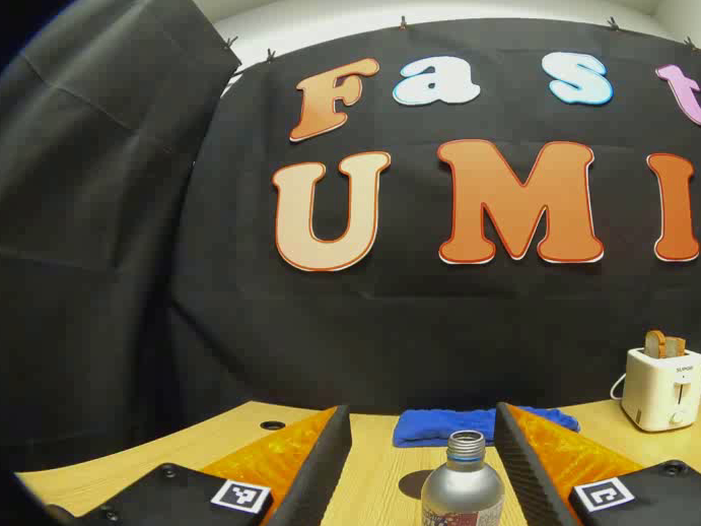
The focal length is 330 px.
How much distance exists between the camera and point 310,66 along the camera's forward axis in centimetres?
102.1

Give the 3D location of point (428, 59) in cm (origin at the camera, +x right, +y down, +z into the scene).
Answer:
(20.8, -74.3, 82.6)

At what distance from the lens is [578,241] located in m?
0.578

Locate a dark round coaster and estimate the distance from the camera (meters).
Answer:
[413,483], 0.359 meters

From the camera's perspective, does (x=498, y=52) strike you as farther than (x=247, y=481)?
Yes

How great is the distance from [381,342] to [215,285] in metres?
0.472

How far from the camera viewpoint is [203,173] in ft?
3.152

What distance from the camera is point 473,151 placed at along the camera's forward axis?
2.208 feet

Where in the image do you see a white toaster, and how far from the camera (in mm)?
[661,390], 320 mm

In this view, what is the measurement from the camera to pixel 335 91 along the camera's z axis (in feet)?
3.034

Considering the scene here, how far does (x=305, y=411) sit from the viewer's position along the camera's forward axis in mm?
700

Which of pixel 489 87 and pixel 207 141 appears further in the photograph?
pixel 207 141

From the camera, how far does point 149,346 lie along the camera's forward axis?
720 mm

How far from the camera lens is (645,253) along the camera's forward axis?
1.759ft

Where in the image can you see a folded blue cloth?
(476,424)

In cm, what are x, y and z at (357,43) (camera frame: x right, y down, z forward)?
(-2.7, -94.8, 97.5)

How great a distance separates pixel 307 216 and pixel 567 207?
613 millimetres

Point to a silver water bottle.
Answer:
(462, 521)

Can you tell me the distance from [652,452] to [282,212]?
0.991 metres

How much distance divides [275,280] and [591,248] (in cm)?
74.6

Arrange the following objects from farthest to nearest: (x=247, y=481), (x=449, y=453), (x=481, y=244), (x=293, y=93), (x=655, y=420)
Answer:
(x=293, y=93) > (x=481, y=244) > (x=655, y=420) > (x=449, y=453) > (x=247, y=481)
